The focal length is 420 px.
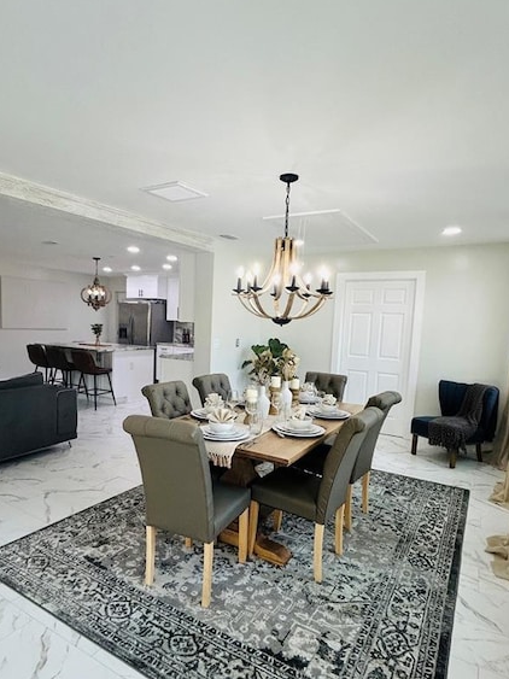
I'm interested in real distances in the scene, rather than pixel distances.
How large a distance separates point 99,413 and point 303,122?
18.0 ft

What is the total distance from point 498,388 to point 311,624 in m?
3.99

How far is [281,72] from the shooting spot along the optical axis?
5.87 feet

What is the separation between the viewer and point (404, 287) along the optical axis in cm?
586

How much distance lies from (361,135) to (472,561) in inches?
108

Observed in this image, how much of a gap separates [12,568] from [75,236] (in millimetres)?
4223

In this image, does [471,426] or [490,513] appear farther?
[471,426]

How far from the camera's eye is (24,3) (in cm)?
138

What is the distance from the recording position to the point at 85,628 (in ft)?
6.39

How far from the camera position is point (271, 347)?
6.09 meters

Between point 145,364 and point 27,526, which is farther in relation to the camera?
point 145,364

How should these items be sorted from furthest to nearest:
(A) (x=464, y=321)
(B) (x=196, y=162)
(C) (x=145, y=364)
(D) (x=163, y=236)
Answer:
(C) (x=145, y=364) > (A) (x=464, y=321) > (D) (x=163, y=236) > (B) (x=196, y=162)

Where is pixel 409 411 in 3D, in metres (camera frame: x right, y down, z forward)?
(2.04, 0.99, 5.77)

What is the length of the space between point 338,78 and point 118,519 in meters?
3.05

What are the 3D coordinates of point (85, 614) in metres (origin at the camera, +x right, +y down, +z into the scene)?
(-0.88, 1.42, 2.04)

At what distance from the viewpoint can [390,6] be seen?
142 centimetres

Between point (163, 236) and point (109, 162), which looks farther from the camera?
point (163, 236)

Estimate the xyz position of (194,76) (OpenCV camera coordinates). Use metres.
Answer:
(-0.26, -1.08, 1.80)

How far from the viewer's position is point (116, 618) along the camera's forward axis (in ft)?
6.67

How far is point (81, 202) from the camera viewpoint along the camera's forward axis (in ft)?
12.0

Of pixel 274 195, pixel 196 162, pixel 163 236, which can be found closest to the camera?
pixel 196 162

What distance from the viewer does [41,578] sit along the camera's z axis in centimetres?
230

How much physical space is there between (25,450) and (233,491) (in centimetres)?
265
